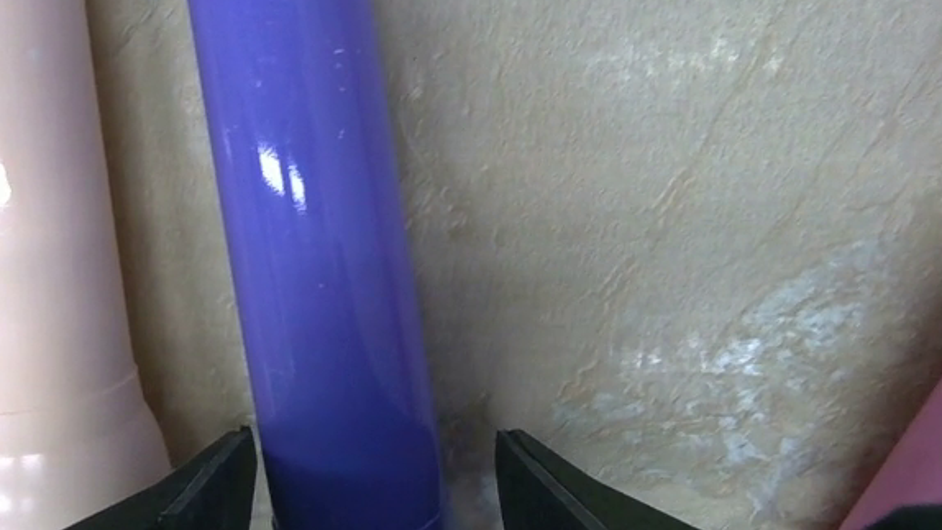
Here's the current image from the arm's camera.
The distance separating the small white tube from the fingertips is 6.1 centimetres.
